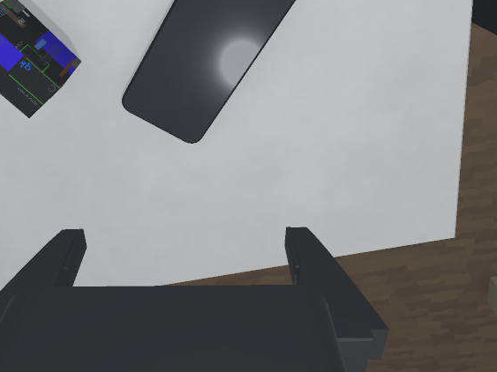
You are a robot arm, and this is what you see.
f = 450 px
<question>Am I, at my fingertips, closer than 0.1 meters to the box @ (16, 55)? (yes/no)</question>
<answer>No.</answer>
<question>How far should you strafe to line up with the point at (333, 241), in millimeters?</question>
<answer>131 millimeters to the right, approximately.</answer>
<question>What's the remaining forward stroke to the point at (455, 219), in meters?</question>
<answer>About 0.241 meters.</answer>
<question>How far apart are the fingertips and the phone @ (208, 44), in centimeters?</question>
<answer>My estimate: 22.9 centimeters.</answer>
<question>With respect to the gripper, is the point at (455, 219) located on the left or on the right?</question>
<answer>Right for the point at (455, 219).</answer>
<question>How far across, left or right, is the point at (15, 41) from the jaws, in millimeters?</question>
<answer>Around 122 millimeters to the left.</answer>
